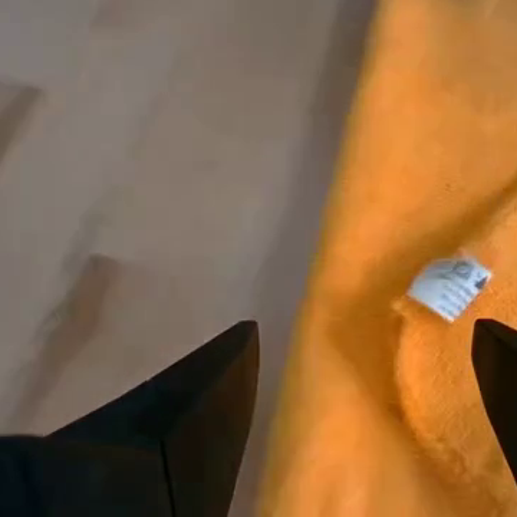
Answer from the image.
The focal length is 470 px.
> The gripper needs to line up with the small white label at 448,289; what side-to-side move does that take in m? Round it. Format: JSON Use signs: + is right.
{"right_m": 0.03}
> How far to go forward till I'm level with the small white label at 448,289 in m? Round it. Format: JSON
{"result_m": 0.04}
